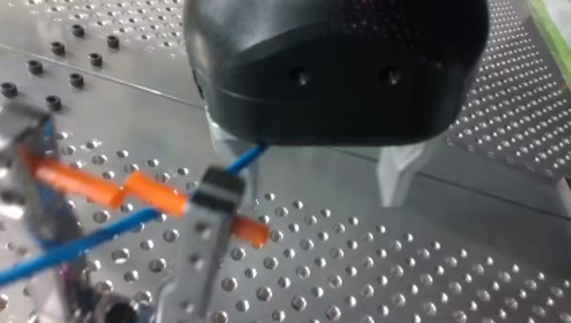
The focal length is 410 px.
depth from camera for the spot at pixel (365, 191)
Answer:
Depth: 0.304 metres.
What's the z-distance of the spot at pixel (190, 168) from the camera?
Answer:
I'd estimate 0.275 metres.
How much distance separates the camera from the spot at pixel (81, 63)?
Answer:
Roughly 0.320 metres from the viewpoint.
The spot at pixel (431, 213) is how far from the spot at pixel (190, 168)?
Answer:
I'd say 0.178 metres.
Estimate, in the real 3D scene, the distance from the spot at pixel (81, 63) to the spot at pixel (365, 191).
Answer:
I get 0.240 metres.
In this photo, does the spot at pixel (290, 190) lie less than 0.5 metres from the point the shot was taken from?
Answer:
yes
